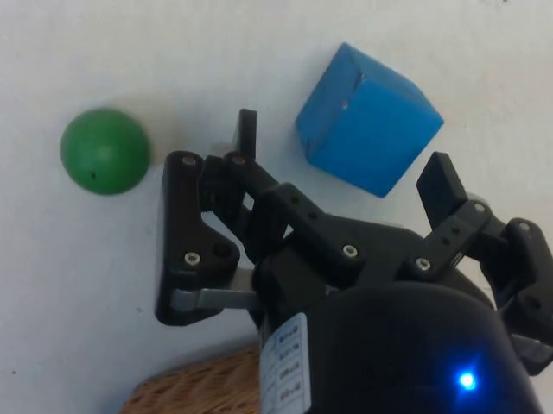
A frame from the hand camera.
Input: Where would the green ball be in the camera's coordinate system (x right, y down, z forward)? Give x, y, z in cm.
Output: (-8.2, -3.1, 25.2)
